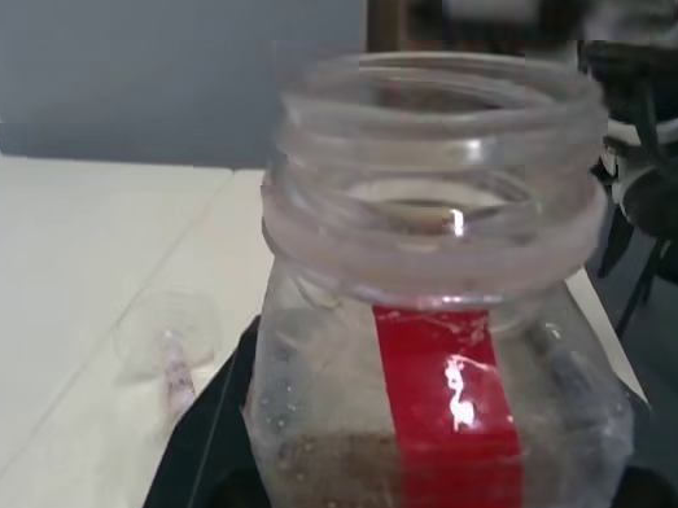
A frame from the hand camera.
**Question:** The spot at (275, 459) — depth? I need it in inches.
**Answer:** 2.4

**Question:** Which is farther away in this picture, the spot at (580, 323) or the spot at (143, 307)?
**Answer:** spot at (143, 307)

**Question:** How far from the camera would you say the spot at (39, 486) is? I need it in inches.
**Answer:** 11.1

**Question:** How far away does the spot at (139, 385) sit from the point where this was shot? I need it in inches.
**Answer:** 13.5

